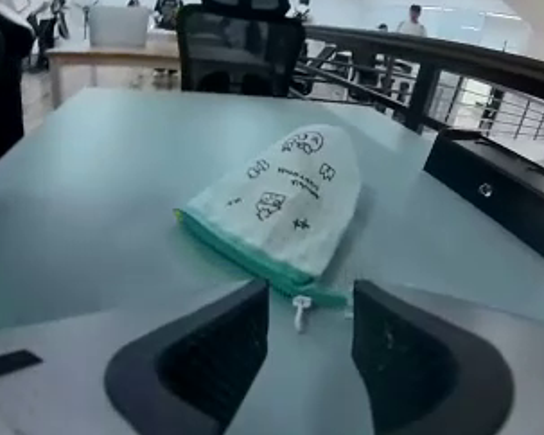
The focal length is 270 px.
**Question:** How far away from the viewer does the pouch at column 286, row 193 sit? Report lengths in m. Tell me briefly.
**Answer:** The depth is 0.247 meters.

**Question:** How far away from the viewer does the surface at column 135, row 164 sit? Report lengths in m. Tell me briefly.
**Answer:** The depth is 0.328 meters.

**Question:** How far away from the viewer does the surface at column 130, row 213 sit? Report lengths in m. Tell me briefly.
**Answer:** The depth is 0.260 meters.

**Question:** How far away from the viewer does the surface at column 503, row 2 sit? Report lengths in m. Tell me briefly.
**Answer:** The depth is 2.033 meters.

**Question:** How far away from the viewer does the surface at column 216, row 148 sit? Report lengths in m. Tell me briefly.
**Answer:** The depth is 0.400 meters.

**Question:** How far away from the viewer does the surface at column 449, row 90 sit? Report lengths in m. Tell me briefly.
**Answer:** The depth is 2.809 meters.

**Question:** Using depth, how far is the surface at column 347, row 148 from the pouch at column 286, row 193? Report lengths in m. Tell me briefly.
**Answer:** About 0.096 meters apart.

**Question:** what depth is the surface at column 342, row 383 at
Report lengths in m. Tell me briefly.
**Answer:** 0.164 meters or so.

